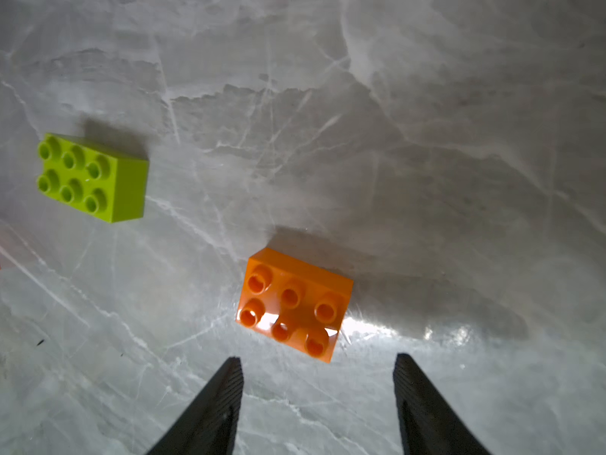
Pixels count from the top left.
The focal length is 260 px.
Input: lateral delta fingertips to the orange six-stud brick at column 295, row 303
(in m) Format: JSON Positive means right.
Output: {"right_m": -0.007}
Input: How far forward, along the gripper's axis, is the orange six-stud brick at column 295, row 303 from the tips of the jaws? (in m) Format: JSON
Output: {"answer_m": 0.022}
